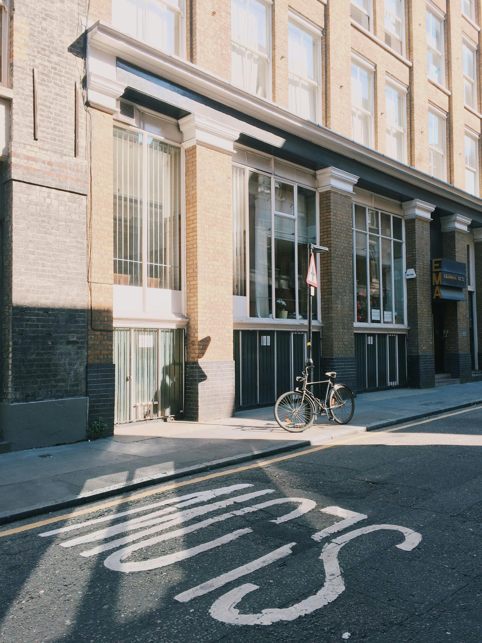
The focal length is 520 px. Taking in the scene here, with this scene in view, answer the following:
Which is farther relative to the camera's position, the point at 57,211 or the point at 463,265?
the point at 463,265

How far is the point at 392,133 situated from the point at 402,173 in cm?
205

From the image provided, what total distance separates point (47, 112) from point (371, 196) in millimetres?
11087

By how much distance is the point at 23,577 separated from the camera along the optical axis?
400 centimetres

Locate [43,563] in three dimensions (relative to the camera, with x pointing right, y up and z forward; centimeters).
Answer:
(-161, -198, 426)

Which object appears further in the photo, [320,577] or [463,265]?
[463,265]

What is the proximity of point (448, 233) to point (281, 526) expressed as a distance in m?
18.2

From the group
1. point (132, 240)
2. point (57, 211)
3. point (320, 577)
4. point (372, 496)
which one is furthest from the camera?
point (132, 240)

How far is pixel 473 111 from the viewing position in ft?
74.1

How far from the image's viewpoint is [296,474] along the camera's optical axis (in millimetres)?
6812

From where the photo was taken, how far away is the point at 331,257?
14.6 metres

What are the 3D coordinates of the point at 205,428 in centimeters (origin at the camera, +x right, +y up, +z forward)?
(-69, -208, 1012)

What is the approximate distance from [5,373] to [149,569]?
546 cm

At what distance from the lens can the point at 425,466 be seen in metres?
7.09

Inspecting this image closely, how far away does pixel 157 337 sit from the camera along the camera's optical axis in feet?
35.4

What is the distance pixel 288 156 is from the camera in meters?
13.7

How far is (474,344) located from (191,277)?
16.0 meters

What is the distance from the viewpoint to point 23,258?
8.42 metres

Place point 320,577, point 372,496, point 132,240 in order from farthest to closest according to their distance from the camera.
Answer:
point 132,240 > point 372,496 > point 320,577

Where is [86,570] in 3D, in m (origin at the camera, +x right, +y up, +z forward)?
(-1.22, -1.96, 4.10)

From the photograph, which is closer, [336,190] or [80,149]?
[80,149]

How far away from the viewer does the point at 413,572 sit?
3885 mm

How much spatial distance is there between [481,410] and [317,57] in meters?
10.7
